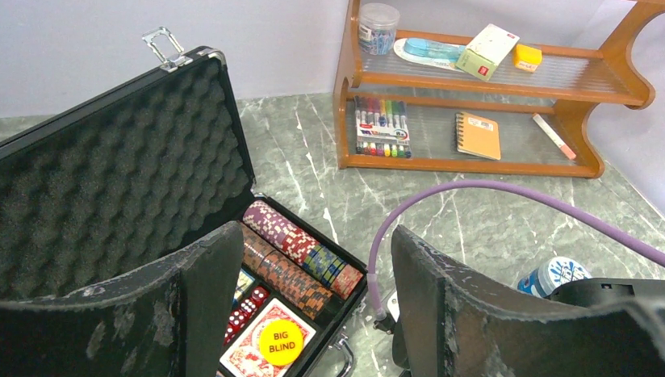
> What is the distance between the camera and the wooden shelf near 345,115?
~0.644 meters
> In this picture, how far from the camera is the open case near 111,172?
~0.326 meters
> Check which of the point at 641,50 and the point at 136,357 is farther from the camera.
the point at 641,50
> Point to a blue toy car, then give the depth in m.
The camera can't see the blue toy car from here.
